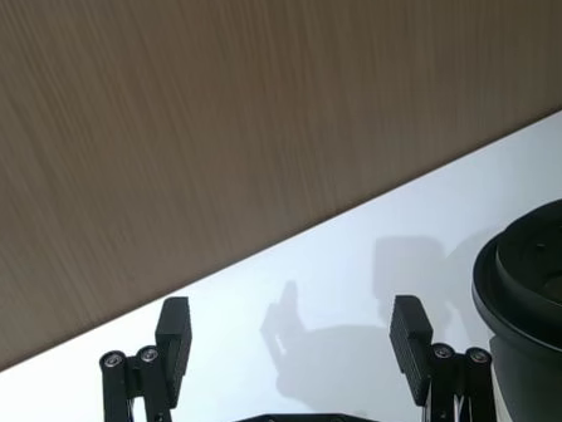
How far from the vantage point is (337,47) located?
388 mm

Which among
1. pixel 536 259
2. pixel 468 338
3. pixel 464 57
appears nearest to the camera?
pixel 536 259

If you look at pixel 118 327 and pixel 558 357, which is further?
pixel 118 327

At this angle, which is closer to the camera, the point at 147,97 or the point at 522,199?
the point at 147,97

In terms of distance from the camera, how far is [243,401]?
0.293 metres

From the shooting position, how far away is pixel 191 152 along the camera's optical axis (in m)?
0.366

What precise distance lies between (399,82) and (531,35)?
0.161m

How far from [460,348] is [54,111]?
0.289 m

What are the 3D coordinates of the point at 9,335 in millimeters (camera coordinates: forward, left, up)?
(354, 197, -91)

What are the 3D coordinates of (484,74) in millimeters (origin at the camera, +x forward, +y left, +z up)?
(472, -194, 130)

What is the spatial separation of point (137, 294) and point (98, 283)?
33mm

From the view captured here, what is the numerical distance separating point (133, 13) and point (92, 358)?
23.7cm

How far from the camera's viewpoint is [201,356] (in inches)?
13.01

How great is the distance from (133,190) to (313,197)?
0.156m

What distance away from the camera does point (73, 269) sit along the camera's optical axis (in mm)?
358

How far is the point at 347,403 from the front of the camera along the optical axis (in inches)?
10.92

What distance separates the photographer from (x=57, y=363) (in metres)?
0.352

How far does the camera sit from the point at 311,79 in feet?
1.274

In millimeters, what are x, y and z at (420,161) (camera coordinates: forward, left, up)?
(477, -134, 48)

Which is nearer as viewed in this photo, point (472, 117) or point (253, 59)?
point (253, 59)

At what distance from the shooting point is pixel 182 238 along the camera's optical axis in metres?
0.390

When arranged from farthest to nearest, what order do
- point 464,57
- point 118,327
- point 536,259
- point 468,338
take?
1. point 464,57
2. point 118,327
3. point 468,338
4. point 536,259

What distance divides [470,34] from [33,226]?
0.395 meters
